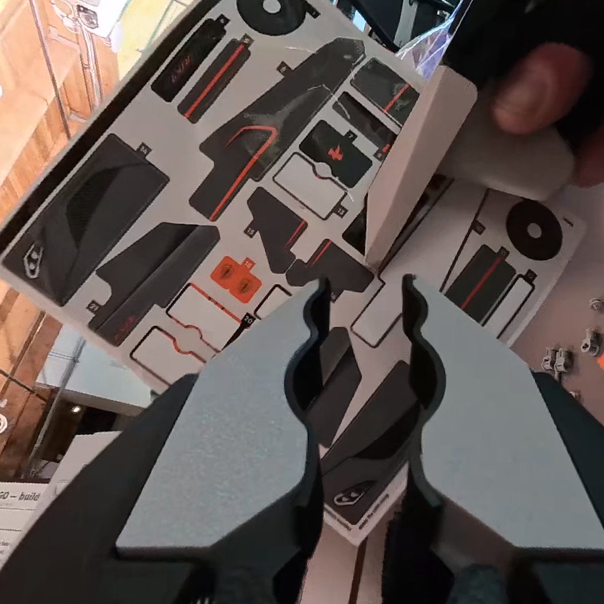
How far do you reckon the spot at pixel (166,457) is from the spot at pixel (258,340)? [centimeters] Estimated: 3 cm.
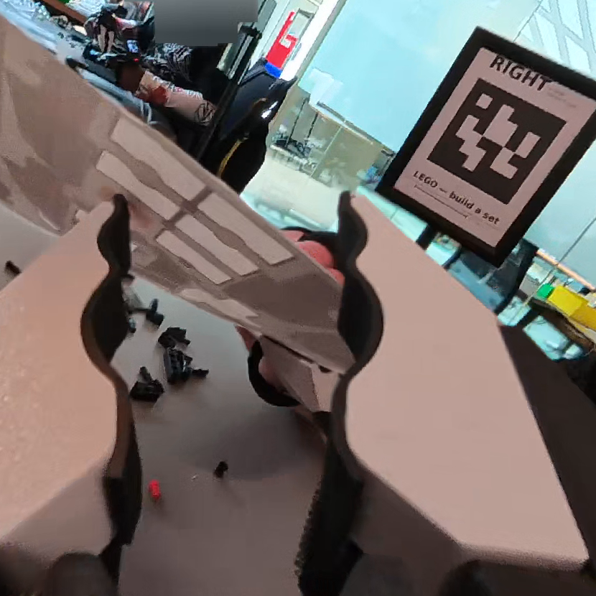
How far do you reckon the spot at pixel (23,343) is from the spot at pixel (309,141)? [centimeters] Estimated: 430 cm.
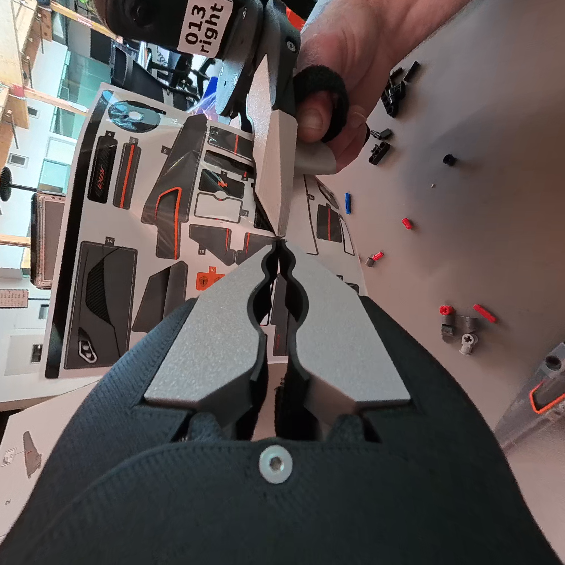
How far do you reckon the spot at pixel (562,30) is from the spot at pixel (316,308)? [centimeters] Estimated: 26 cm.
